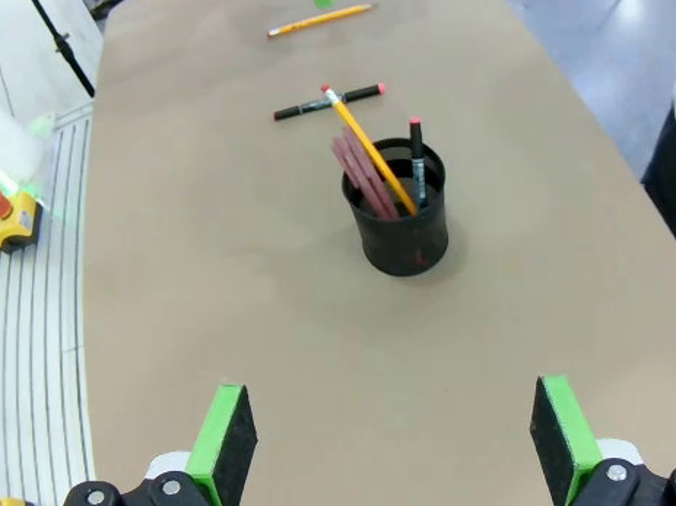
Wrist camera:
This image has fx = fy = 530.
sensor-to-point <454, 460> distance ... 15.5 in
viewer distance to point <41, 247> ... 30.9 in
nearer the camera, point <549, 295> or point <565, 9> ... point <549, 295>
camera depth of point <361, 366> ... 17.7 in
